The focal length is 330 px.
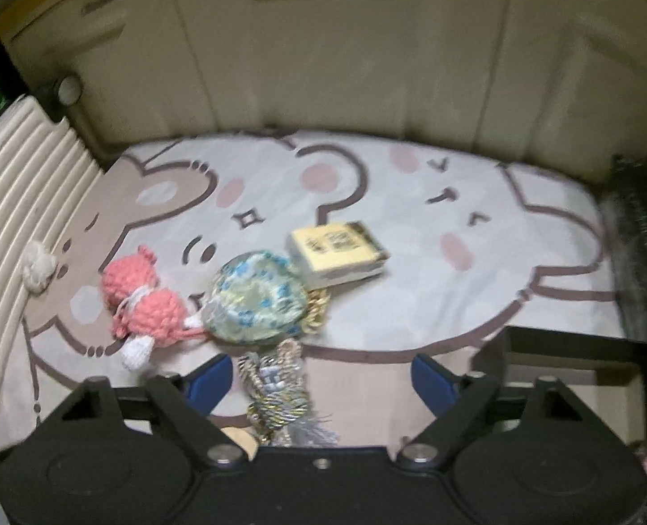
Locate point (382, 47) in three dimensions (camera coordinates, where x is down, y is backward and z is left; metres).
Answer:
(-0.225, -0.290, -0.061)

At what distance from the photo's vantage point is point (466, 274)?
291 millimetres

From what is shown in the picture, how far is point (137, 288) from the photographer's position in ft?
0.881

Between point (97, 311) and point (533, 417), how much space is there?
1.260 ft

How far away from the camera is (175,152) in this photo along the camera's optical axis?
0.424 metres

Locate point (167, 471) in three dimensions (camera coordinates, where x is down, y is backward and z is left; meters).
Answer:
(0.036, -0.045, 0.028)

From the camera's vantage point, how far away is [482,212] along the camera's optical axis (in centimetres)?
32.9

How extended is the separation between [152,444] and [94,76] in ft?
1.751

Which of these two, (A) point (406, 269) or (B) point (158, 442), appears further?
(A) point (406, 269)

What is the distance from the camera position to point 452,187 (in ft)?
1.147

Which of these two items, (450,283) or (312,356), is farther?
(450,283)

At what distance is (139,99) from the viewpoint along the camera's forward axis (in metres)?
0.395

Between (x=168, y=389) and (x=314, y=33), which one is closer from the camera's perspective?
(x=168, y=389)

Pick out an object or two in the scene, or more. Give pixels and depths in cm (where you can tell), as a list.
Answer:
- ribbed white panel (14,216)
- yellow box (338,252): 26.7 cm
- small white knit ball (38,265): 31.5 cm
- pink crochet doll (143,301): 24.4 cm
- blue floral pouch (258,299): 25.9 cm
- cartoon-printed mat (408,252): 31.0 cm

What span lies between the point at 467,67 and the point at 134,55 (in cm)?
41.0

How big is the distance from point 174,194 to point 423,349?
33.7 centimetres

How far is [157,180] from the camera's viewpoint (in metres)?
0.404

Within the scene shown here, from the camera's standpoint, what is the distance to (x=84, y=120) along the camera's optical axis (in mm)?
423
